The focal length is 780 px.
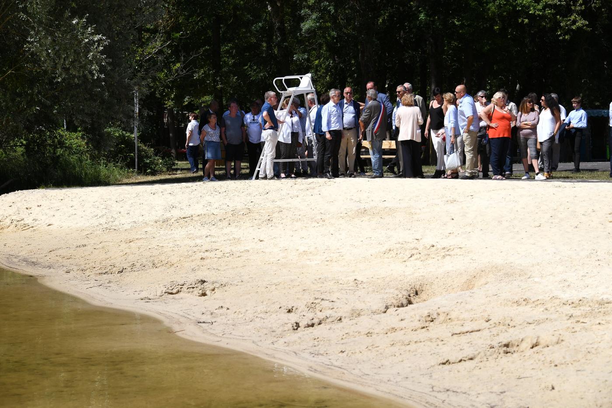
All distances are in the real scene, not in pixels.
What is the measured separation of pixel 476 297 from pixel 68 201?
10212mm

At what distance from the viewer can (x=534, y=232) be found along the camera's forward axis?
9.47 m

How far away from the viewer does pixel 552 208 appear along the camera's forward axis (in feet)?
34.3

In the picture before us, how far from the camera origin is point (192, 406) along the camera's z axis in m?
5.20

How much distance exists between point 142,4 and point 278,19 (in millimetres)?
9872

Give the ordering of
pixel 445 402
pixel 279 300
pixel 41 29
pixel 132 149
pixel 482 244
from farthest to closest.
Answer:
pixel 132 149 → pixel 41 29 → pixel 482 244 → pixel 279 300 → pixel 445 402

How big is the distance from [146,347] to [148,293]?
6.83 feet

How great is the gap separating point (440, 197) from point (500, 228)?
2247 millimetres

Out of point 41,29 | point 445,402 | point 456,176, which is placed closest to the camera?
point 445,402

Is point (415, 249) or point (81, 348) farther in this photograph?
point (415, 249)

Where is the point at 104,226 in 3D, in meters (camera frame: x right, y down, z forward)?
(-3.42, 0.38, 13.16)

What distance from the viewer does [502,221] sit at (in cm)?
1023

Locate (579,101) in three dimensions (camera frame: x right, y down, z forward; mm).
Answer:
(6651, -2499, 18859)

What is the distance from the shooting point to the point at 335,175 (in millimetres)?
16750

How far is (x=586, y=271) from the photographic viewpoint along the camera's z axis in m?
7.46

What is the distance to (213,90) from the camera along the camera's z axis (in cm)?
3409

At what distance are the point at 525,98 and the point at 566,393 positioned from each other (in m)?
11.7

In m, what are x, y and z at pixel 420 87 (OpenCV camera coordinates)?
(6.47, -6.61, 43.91)

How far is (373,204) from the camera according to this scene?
12.2 m

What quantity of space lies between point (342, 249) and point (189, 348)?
374cm

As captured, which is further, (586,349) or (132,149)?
(132,149)

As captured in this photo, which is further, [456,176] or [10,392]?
[456,176]

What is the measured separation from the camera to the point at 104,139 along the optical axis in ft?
68.7
